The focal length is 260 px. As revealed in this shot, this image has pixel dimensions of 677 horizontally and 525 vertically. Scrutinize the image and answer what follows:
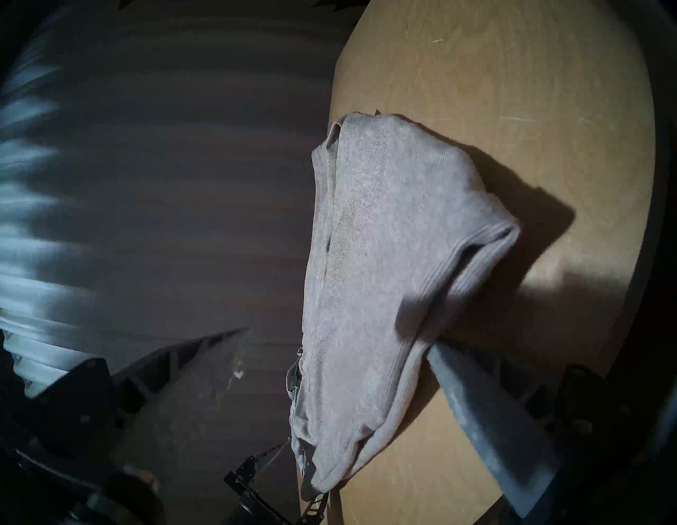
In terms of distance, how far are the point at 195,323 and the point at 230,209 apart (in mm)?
592

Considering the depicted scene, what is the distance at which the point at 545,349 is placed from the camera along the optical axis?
0.077 meters

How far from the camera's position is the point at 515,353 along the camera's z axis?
90mm

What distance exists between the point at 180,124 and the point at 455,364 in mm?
1200

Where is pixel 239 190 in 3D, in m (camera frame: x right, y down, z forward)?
(-0.395, -0.293, 1.043)

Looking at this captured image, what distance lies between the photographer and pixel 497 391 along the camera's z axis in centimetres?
6.3

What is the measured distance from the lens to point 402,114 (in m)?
0.193

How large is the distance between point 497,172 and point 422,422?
0.464 ft

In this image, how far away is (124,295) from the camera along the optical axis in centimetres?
111.2

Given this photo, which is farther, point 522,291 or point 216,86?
point 216,86

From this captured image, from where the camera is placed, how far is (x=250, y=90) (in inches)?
36.37

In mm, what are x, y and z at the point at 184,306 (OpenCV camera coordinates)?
(-719, 218, 1174)

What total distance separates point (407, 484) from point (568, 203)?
0.186 metres

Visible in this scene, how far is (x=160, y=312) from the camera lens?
1165 millimetres

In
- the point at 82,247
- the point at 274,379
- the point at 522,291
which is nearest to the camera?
the point at 522,291

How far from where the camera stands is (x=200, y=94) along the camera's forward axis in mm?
897

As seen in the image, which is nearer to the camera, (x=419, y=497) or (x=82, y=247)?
(x=419, y=497)

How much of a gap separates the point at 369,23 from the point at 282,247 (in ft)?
3.100

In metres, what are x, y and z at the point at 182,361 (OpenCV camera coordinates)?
(-0.047, 0.031, 0.075)

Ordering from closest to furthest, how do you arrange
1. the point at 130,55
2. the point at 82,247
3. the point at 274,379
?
the point at 130,55 → the point at 82,247 → the point at 274,379

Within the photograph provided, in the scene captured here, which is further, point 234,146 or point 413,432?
point 234,146

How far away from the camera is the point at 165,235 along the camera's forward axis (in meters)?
1.054

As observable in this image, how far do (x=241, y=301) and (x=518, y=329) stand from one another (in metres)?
1.246
